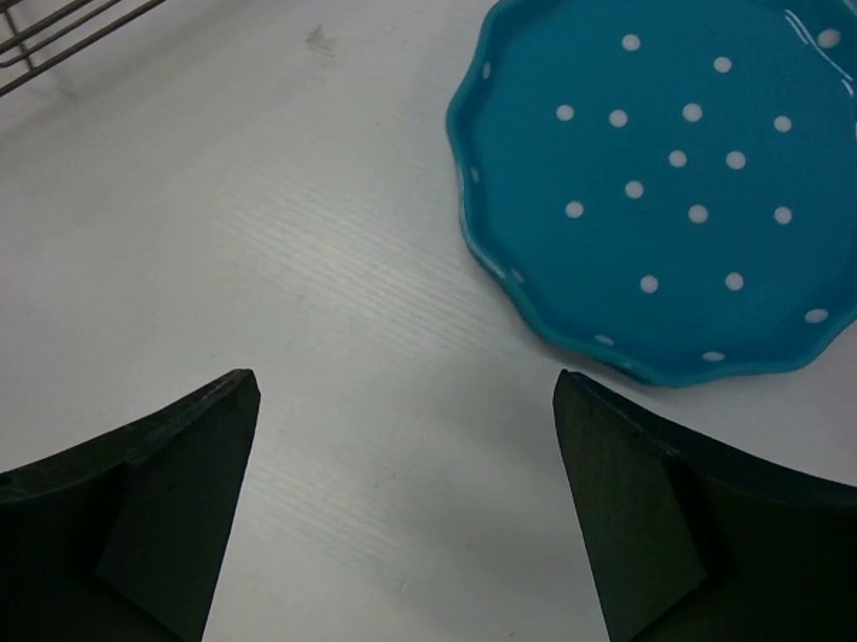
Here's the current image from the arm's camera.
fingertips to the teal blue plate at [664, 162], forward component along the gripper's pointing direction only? 4.8in
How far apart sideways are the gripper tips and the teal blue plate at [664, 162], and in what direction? Right: 4.4in
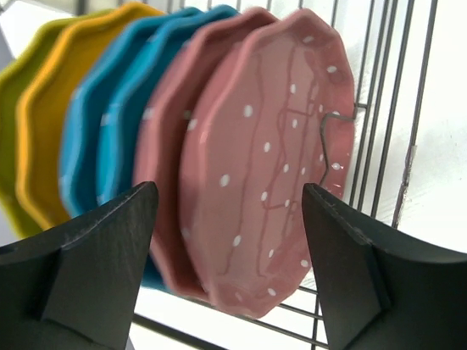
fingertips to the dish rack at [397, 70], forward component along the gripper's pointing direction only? 6.1in
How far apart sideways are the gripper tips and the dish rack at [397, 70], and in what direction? Right: 5.5in
